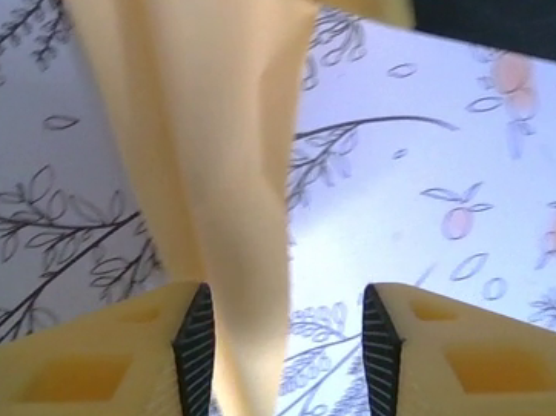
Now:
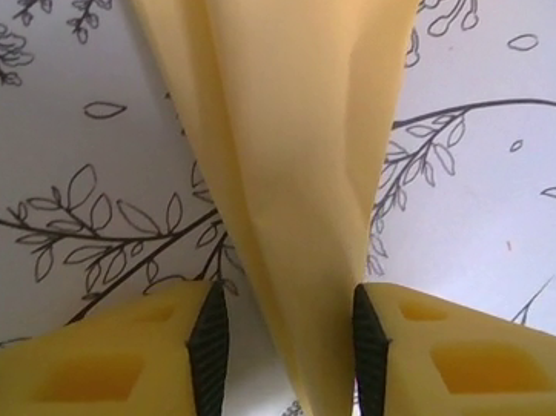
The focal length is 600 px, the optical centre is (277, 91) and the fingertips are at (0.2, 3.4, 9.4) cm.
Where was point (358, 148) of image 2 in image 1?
[270, 155]
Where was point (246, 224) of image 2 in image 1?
[183, 219]
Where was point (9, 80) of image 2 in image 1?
out of view
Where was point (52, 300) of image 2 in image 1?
[15, 277]
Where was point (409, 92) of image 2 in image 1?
[307, 110]
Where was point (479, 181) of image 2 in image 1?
[370, 183]
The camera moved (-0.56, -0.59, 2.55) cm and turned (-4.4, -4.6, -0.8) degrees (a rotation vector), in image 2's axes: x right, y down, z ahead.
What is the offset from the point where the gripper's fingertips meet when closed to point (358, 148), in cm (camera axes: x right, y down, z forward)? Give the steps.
Same point in image 1: (270, 155)
Lens distortion: small
Without the rotation = (270, 155) rotated by (4.4, 4.6, 0.8) degrees = (318, 109)
Disparity in x = 318 - 358 = -40 px
Pixels from centre = 318 - 277 = 41 px
Depth = (focal length * move right - pixels from centre * move ahead) / disparity = (600 * (-0.56) - 41 * 2.55) / (-40) = (-336 - 104.55) / (-40) = -440.55 / (-40) = 11.0 cm
Right of the camera = (x - centre x) * depth / focal length = (358 - 277) * 11.0 / 600 = 1.5 cm
Down from the camera = (y - centre y) * depth / focal length = (148 - 91) * 11.0 / 600 = 1.0 cm
From the fingertips = (right, down, depth) - fingertips = (1.5, 1.0, 11.0) - (0.2, 3.4, 9.4) = (1.3, -2.4, 1.6) cm
Between the fingers? no
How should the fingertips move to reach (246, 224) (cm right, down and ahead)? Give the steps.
Same point in image 1: (183, 219)
Lens distortion: small
Without the rotation = (183, 219) rotated by (4.4, 4.6, 0.8) degrees = (231, 170)
Disparity in y = 170 - 224 = -54 px
Pixels from centre = 170 - 91 = 79 px
Depth = (focal length * move down - pixels from centre * move ahead) / disparity = (600 * (-0.59) - 79 * 2.55) / (-54) = (-354 - 201.45) / (-54) = -555.45 / (-54) = 10.3 cm
Right of the camera = (x - centre x) * depth / focal length = (246 - 277) * 10.3 / 600 = -0.5 cm
Down from the camera = (y - centre y) * depth / focal length = (224 - 91) * 10.3 / 600 = 2.3 cm
From the fingertips = (right, down, depth) - fingertips = (-0.5, 2.3, 10.3) - (0.2, 3.4, 9.4) = (-0.7, -1.1, 0.9) cm
Between the fingers? maybe
